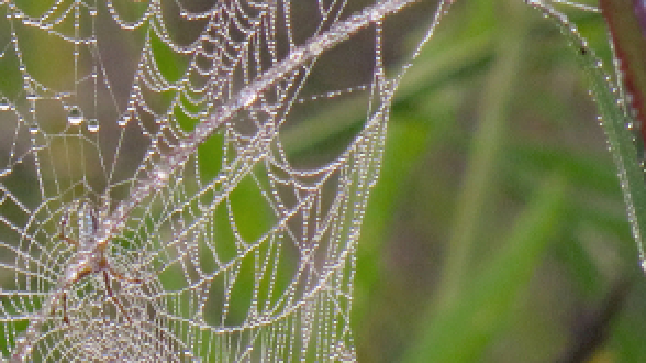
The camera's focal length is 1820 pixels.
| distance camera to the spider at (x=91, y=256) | 35cm |
